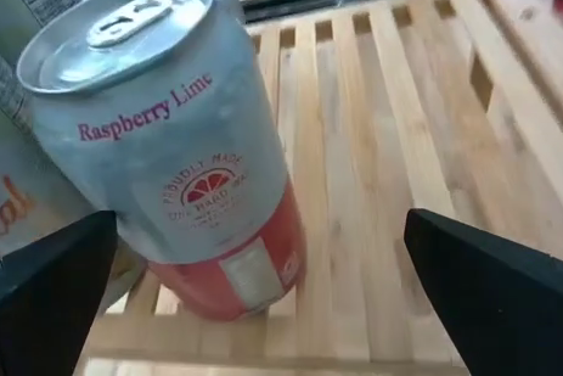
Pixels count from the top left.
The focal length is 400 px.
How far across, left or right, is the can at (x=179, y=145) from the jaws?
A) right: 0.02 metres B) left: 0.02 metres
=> B
